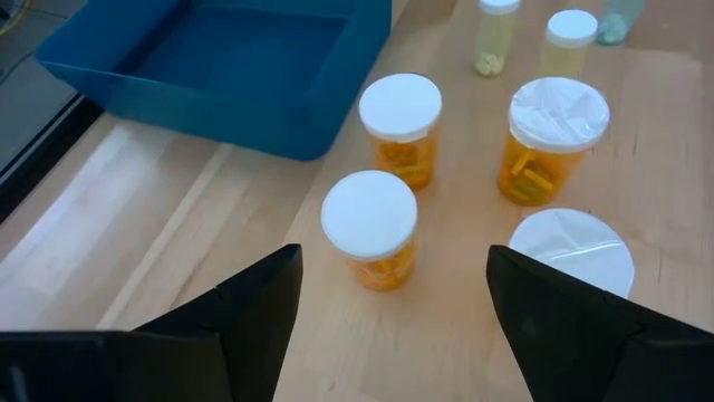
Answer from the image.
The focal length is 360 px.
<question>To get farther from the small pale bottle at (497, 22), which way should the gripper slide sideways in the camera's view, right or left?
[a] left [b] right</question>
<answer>a</answer>
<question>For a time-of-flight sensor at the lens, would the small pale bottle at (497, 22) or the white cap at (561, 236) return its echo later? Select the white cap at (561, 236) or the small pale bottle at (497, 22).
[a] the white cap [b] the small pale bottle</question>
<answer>b</answer>
